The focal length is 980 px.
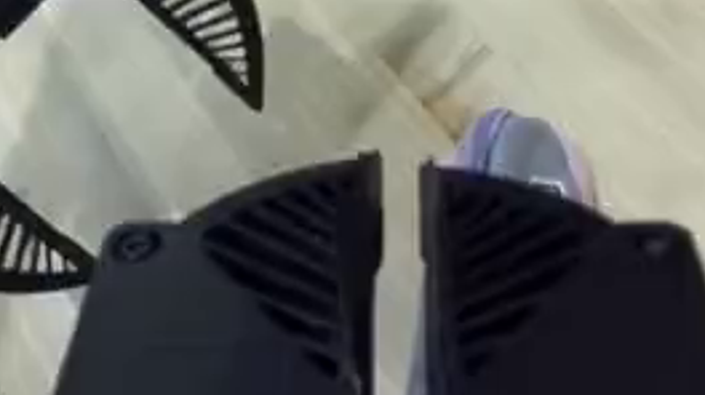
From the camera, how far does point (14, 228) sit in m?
0.412

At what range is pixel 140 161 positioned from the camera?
53.4cm

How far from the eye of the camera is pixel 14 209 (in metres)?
0.395

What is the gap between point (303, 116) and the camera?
0.513 metres

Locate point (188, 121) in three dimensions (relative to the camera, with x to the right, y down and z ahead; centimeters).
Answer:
(-8.9, -4.2, 53.3)

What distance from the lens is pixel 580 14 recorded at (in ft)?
1.581

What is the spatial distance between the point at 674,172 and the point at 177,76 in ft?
0.886

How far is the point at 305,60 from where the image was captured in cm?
52.2

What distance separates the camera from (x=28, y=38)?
58.4 cm

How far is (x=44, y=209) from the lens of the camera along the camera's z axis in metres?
0.545

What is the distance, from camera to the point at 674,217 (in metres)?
0.439

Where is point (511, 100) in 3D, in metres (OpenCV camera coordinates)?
(0.079, -0.049, 0.480)

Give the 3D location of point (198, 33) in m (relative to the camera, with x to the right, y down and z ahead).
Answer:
(-0.066, -0.072, 0.421)
